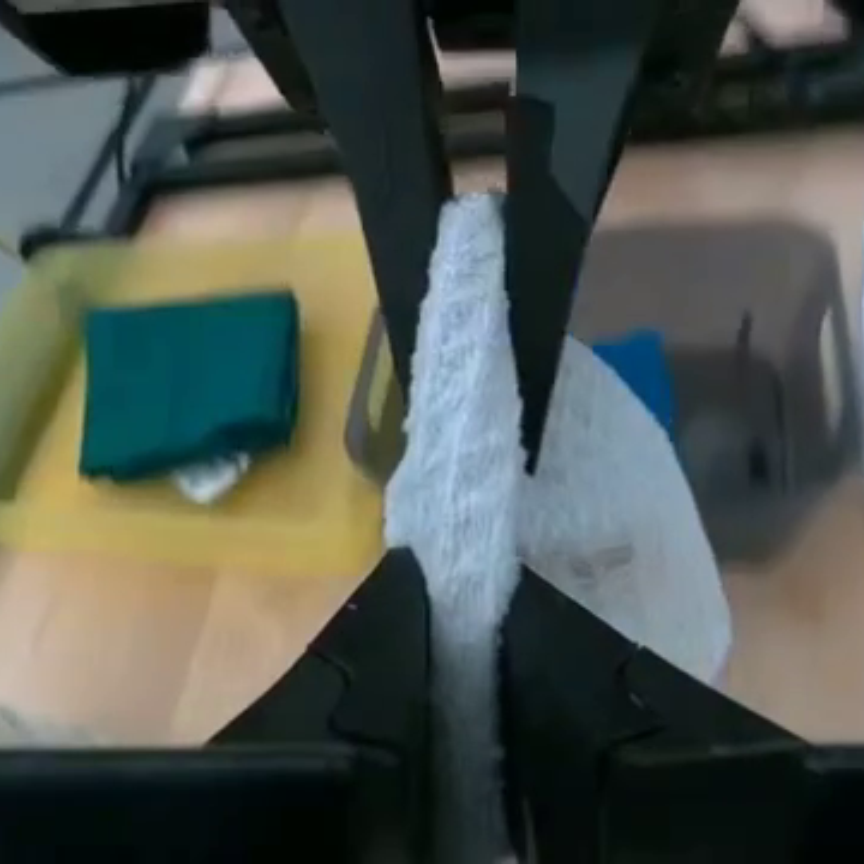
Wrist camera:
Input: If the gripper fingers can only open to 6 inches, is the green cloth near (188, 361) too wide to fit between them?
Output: no
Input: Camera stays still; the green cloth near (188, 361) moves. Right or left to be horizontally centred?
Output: right
